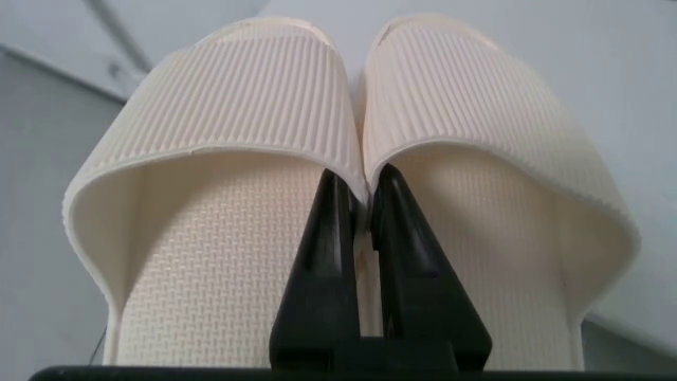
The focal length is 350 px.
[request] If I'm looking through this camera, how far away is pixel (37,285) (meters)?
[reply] 1.151
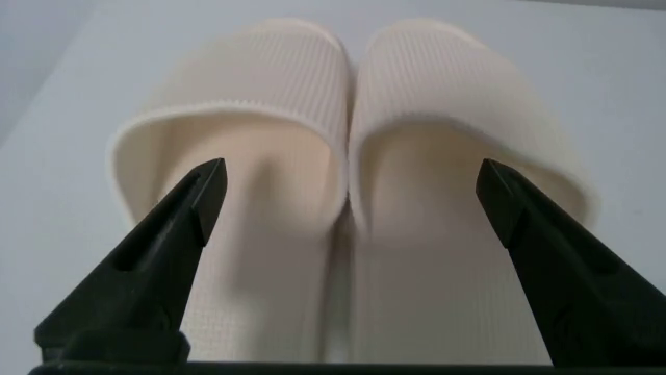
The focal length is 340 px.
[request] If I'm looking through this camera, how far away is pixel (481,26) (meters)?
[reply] 0.238
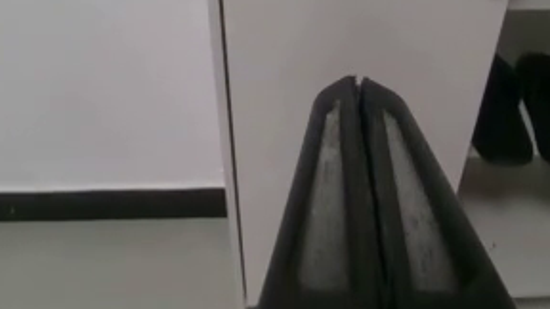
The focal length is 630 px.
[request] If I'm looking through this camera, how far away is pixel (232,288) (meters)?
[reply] 1.159
